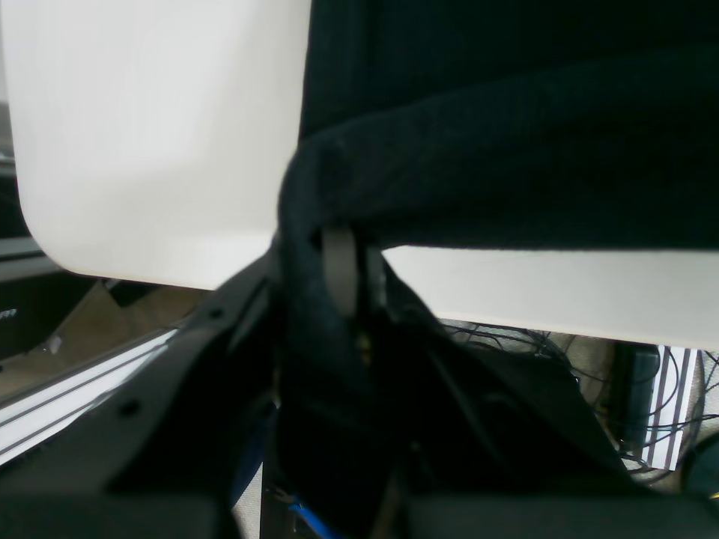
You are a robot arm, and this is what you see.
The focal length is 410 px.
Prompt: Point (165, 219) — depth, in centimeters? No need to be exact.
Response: 22 centimeters.

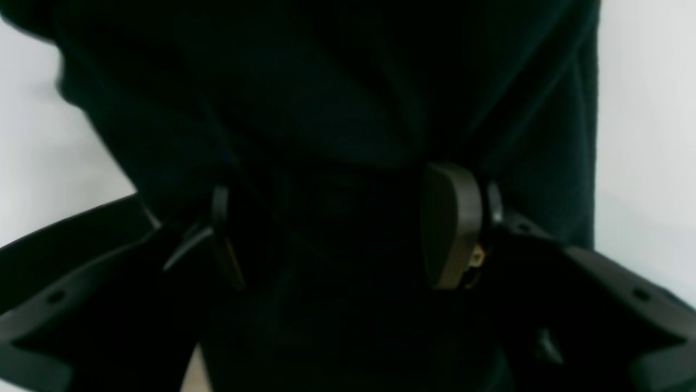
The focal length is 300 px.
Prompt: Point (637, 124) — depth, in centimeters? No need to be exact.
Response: 10 centimeters.

